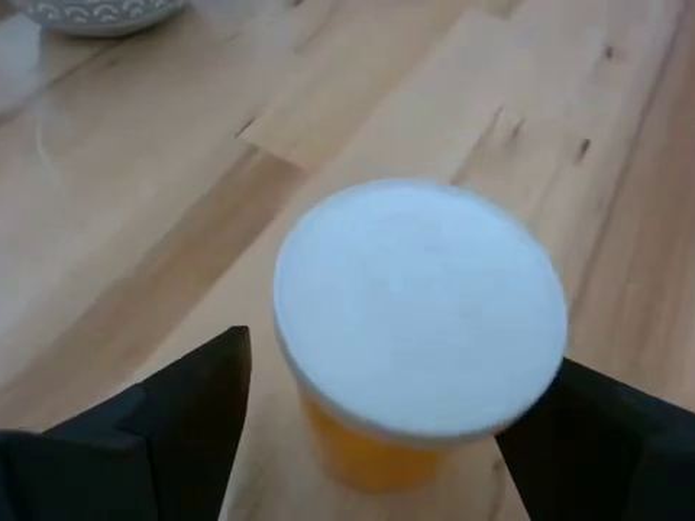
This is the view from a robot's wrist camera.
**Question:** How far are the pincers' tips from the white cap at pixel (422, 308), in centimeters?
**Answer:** Around 3.9 cm, I'd say.

